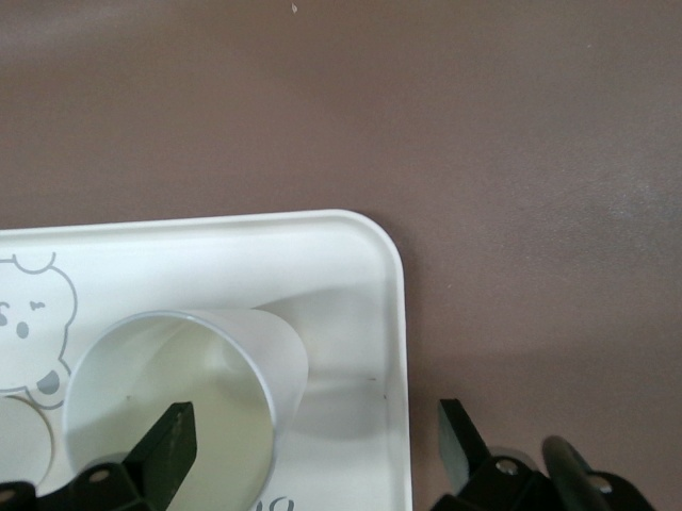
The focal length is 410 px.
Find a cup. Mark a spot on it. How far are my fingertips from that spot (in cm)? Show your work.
Where the fingertips would meet: pixel (316, 407), depth: about 16.4 cm
Cup: pixel (232, 389), depth: about 21.5 cm
Forward = object depth - fingertip depth = 21.5 - 16.4 = 5.1 cm
Right of the fingertips: about -4.7 cm
Down from the fingertips: about 0.9 cm
Distance = sqrt(forward^2 + right^2 + down^2) = sqrt(5.1^2 + (-4.7)^2 + 0.9^2) = 7.0 cm
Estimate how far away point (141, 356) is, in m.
0.176
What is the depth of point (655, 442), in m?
0.189
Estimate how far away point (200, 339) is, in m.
0.211
